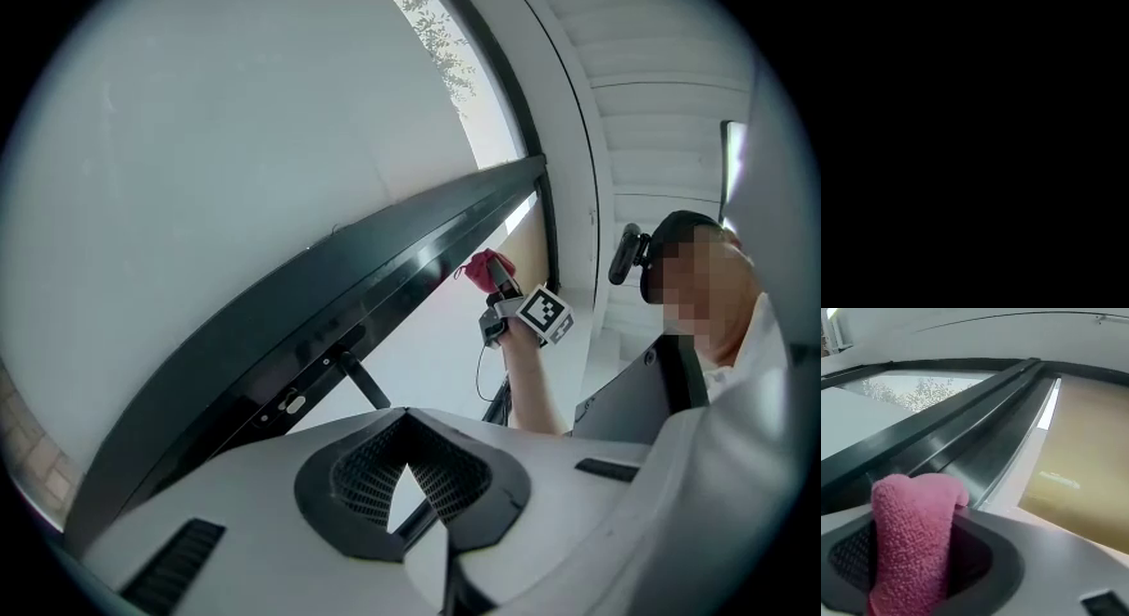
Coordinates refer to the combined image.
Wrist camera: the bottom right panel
### What is the direct line distance between the spot at pixel <903, 311> and the pink cloth located at <913, 566>? Tell me briefly.
Roughly 2.091 metres.

### is the pink cloth located at <913, 566> further away than 0.16 metres from cam
No

### I'd like the distance from the camera to the spot at pixel <991, 366>. Tell me briefly.
Close to 1.048 metres.

### Which of the spot at pixel <962, 455> and the spot at pixel <946, 316> is the camera farther from? Answer in a sentence.
It would be the spot at pixel <946, 316>.

### Is the spot at pixel <903, 311> farther from the camera than the spot at pixel <900, 543>, or is it the other way around? Answer in a sentence.
That would be the spot at pixel <903, 311>.

